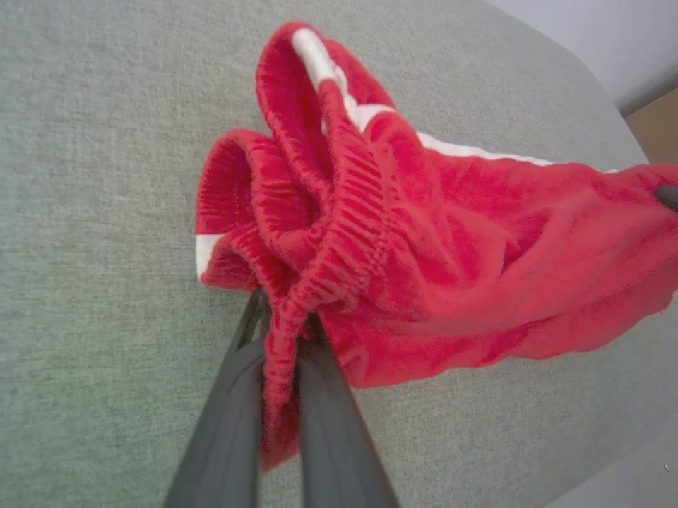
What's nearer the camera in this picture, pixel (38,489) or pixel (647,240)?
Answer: pixel (38,489)
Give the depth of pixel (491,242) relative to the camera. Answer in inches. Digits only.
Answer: 5.3
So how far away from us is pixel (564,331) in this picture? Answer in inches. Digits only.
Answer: 7.6
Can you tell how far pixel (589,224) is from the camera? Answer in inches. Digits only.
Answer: 7.1
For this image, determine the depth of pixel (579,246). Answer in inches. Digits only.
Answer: 6.8
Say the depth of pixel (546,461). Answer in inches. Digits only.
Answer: 7.8
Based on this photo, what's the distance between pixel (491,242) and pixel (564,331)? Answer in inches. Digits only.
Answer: 3.7
